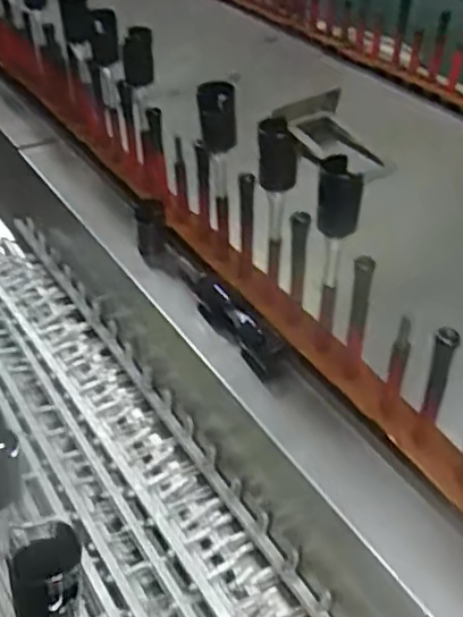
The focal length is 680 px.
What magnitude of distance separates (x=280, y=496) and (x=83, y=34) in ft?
2.374

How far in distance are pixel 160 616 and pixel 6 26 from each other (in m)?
1.093

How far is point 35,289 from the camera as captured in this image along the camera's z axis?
1093 millimetres

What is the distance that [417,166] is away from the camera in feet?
4.276

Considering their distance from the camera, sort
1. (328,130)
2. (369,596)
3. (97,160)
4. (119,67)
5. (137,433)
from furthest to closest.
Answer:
(328,130) → (97,160) → (119,67) → (137,433) → (369,596)

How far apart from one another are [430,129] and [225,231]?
576 mm

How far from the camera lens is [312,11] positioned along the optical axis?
5.197ft

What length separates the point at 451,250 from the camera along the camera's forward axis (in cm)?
134.8

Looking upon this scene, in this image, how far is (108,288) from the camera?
1.142m

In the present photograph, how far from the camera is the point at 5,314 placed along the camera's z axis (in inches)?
40.76

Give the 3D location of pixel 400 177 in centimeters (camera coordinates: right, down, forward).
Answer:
(32.5, -25.2, 131.4)

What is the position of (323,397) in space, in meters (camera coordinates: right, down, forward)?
(0.102, 0.098, 0.748)

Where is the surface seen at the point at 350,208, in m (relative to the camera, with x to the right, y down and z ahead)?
(0.110, -0.093, 0.630)

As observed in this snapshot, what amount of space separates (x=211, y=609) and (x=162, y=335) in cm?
41.2

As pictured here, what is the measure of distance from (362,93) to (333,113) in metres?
0.063

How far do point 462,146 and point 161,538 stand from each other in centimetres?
91.2

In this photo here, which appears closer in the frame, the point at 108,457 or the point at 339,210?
the point at 339,210

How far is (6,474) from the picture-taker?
1.539 feet

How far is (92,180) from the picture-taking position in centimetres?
106.1

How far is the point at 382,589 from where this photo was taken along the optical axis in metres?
0.705

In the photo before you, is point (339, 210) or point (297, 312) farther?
point (297, 312)

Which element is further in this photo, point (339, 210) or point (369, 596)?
point (369, 596)

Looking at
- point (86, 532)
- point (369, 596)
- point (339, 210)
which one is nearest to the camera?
point (339, 210)
